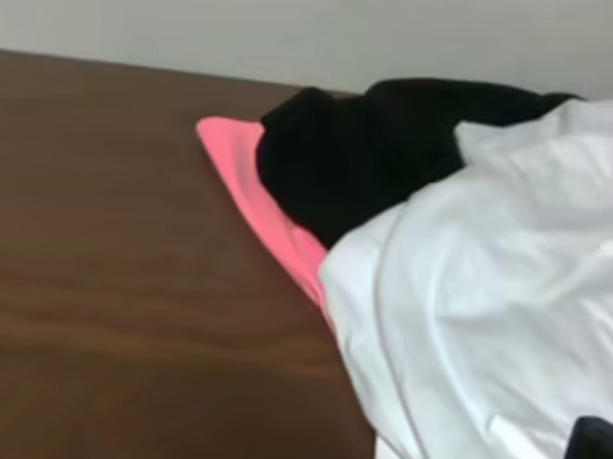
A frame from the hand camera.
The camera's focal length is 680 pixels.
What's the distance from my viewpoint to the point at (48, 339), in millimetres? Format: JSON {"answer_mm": 314}
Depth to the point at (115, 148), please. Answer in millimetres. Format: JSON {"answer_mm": 463}
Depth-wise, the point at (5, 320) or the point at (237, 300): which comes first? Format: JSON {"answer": "point at (5, 320)"}
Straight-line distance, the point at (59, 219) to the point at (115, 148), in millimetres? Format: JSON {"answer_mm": 92}
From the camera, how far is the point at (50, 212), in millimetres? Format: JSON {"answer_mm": 392}
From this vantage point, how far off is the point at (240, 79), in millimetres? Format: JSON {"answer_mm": 587}
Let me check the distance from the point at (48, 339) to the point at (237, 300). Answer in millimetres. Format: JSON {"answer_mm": 102}
